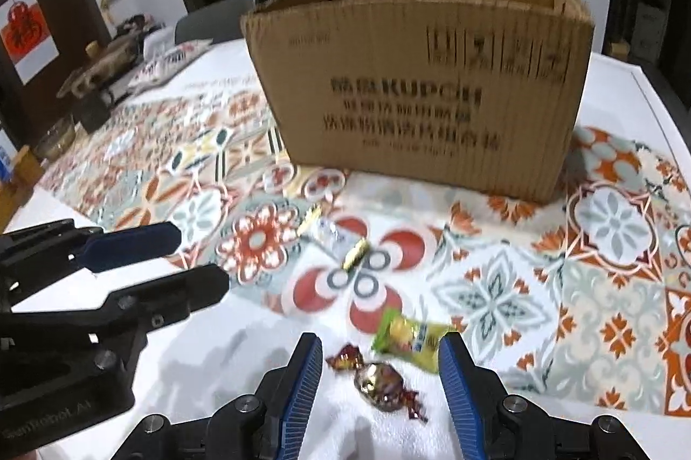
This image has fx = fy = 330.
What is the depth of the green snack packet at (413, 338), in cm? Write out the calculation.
Real span ≈ 2.4 cm
Opposite edges: (406, 361), (420, 321)
Span in the image = √((420 − 406)² + (361 − 321)²) = 42 px
Distance = focal length × real span / span in the image = 330 × 2.4 / 42 = 18.9 cm
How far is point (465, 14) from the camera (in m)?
0.141
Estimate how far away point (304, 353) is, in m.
0.108
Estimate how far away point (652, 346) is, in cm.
16.2
